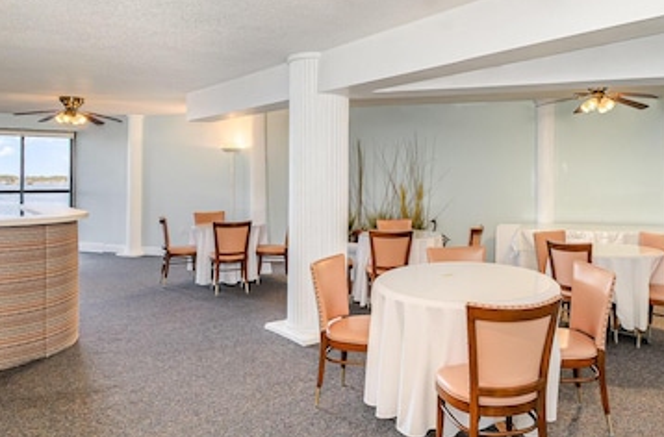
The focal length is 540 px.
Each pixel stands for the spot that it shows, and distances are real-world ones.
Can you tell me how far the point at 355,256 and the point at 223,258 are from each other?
161 cm

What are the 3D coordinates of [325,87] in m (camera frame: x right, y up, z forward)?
(-0.04, 1.16, 4.73)

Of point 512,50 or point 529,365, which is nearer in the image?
point 529,365

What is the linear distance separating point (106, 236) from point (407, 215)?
6.06 m

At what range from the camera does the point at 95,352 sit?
15.6ft

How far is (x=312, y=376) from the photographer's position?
159 inches

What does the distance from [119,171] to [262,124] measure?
3148 millimetres

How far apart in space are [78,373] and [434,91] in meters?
3.67

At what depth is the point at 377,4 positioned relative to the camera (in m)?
3.44

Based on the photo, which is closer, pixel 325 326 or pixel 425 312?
pixel 425 312

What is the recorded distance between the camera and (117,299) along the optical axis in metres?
6.72

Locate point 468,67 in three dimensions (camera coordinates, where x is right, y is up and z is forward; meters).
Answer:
(0.96, 1.06, 3.62)

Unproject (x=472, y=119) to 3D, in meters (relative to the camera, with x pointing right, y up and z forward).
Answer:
(2.04, 1.44, 7.54)

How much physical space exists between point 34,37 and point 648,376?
5.40 metres

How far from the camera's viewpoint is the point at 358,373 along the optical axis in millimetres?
4077

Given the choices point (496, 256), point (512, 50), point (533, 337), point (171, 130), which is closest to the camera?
point (533, 337)

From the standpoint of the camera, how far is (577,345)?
306cm

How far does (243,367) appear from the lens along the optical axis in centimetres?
429

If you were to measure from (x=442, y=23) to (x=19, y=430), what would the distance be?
11.7 feet

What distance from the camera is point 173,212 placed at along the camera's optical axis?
33.0 ft

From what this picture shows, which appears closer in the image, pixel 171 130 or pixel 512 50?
pixel 512 50

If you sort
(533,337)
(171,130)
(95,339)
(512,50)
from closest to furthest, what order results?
(533,337)
(512,50)
(95,339)
(171,130)

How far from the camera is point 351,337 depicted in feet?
11.2
